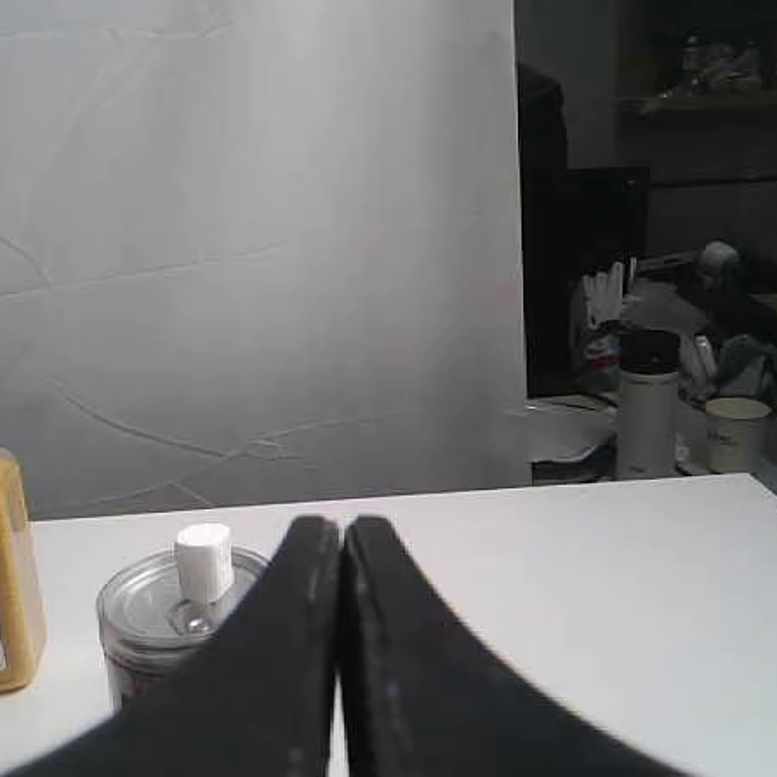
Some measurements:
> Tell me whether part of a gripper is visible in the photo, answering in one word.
Yes
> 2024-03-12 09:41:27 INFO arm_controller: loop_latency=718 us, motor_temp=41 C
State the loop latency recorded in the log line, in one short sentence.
The loop latency is 718 us.
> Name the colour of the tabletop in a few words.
White
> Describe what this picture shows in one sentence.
A dark two-fingered gripper reaches over a white table holding a metal can with a small white cylinder on top and a yellowish container at the left edge, with a grey panel and a cluttered dark area behind.
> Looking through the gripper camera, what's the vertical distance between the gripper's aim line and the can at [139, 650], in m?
down 0.134
